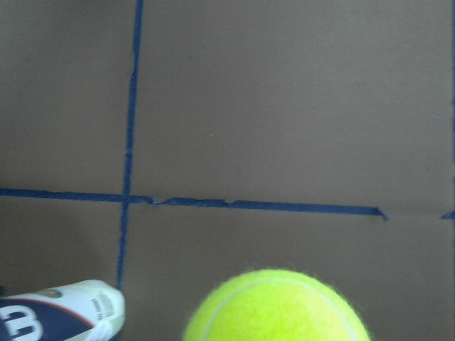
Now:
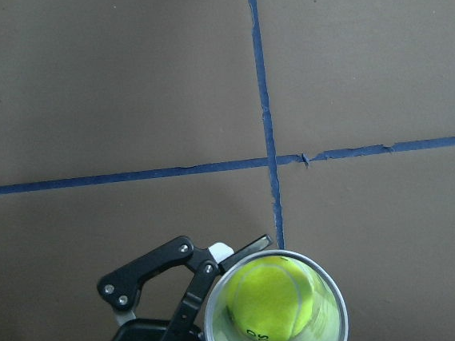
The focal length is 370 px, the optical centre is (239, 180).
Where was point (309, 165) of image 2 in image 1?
[156, 208]
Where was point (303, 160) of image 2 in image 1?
[152, 202]
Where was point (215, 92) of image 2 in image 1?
[88, 128]
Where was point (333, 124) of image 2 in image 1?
[184, 173]
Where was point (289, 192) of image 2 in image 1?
[134, 229]
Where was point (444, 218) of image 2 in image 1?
hidden
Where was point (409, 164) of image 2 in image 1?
[244, 221]
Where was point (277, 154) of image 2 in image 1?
[131, 193]
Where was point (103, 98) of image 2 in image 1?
out of view
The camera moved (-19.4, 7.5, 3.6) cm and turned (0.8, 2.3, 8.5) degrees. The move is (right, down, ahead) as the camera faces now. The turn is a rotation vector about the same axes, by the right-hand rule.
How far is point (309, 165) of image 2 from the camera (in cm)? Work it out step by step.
Match in image 1: (156, 208)
Lens distortion: small
With the camera's turn undone = (156, 208) rotated by (-0.8, -2.3, -8.5) degrees = (146, 227)
Shift in x = 146 - 309 = -163 px
Pixels from centre = 146 - 239 = -93 px
Depth = (focal length * move right - pixels from centre * move ahead) / shift = (370 * (-19.4) - (-93) * 3.6) / (-163) = (-7178 - (-334.8)) / (-163) = -6843.2 / (-163) = 42.0 cm
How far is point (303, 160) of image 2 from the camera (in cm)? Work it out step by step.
Match in image 1: (152, 202)
Lens distortion: small
With the camera's turn undone = (152, 202) rotated by (-0.8, -2.3, -8.5) degrees = (141, 221)
Shift in x = 141 - 303 = -162 px
Pixels from centre = 141 - 239 = -98 px
Depth = (focal length * move right - pixels from centre * move ahead) / shift = (370 * (-19.4) - (-98) * 3.6) / (-162) = (-7178 - (-352.8)) / (-162) = -6825.2 / (-162) = 42.1 cm
